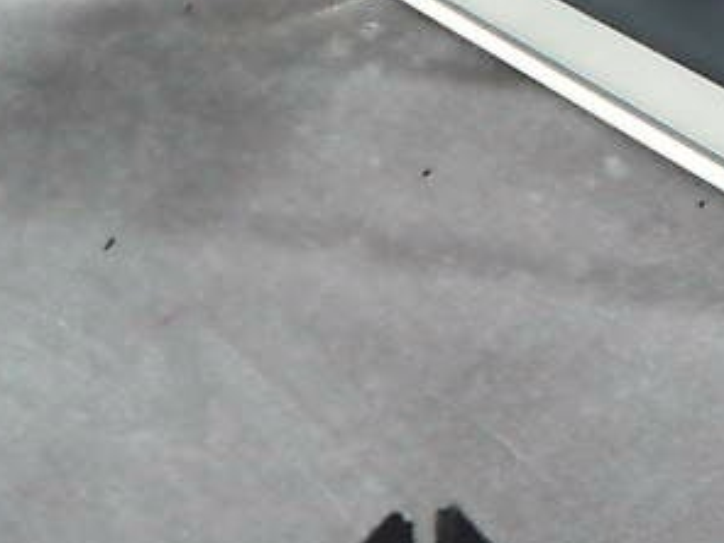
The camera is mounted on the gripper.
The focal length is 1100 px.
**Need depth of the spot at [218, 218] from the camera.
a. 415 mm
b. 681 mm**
a. 415 mm

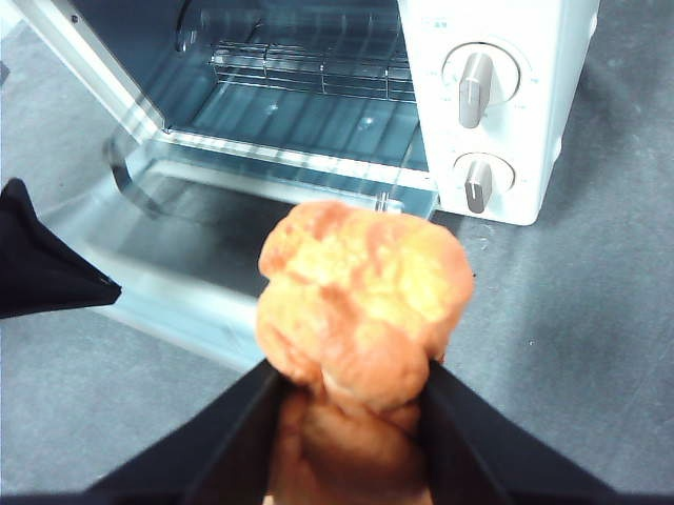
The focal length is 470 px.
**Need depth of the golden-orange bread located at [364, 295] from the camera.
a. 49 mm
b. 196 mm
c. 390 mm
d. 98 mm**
d. 98 mm

